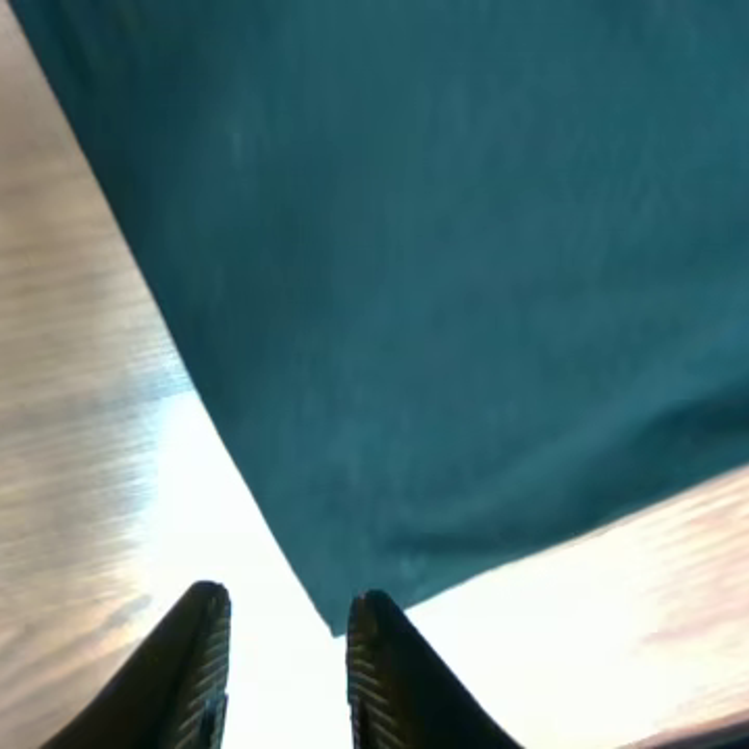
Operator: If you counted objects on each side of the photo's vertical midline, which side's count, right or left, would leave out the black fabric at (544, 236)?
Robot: left
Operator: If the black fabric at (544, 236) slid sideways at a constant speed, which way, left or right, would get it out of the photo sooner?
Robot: right
